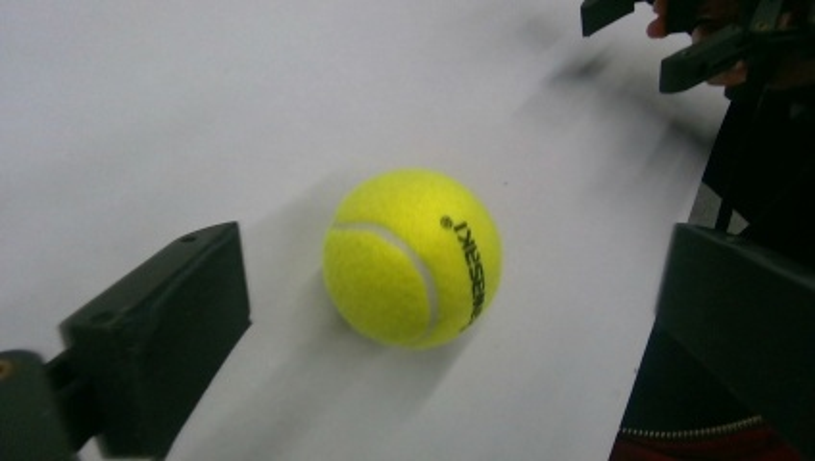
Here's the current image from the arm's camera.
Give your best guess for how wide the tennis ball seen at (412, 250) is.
2.4 inches.

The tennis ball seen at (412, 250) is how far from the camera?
5.0 inches.

